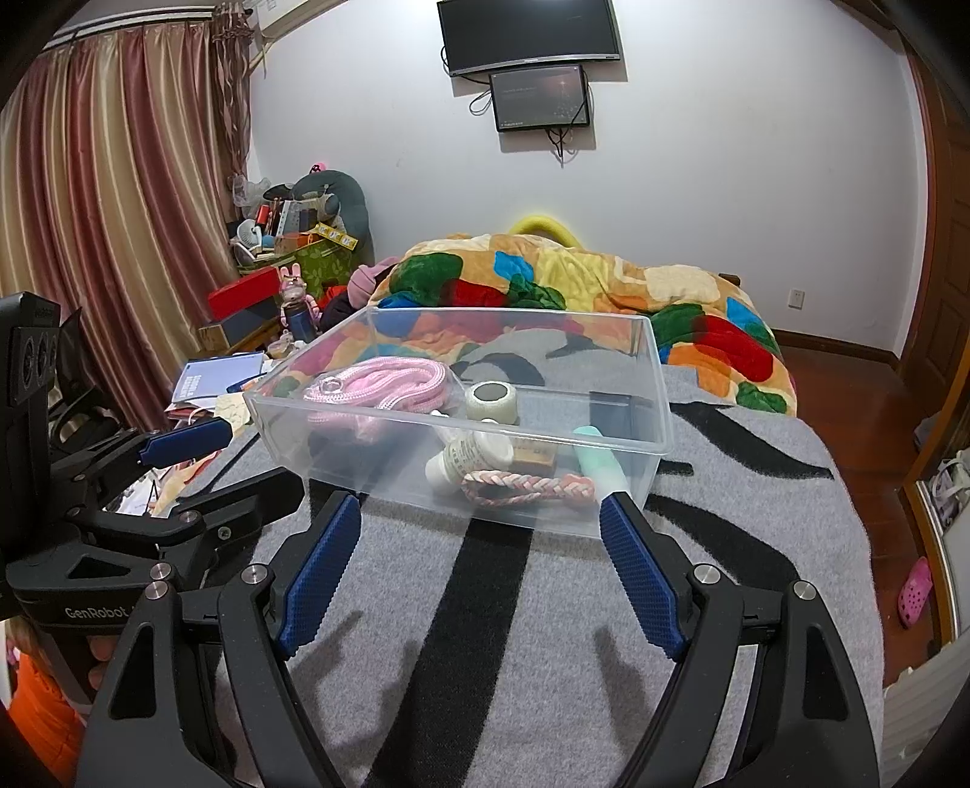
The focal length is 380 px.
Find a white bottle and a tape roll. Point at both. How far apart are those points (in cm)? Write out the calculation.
White bottle: pixel (479, 450), depth: about 17.8 cm
Tape roll: pixel (493, 397), depth: about 28.8 cm
Offset across the image: about 2.9 cm
Depth offset = 28.8 - 17.8 = 11.0 cm
Distance = sqrt(offset across the image^2 + depth offset^2) = sqrt(2.9^2 + 11.0^2) = 11.4 cm
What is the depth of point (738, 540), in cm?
16.6
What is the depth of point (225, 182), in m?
1.479
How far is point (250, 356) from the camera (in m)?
0.892
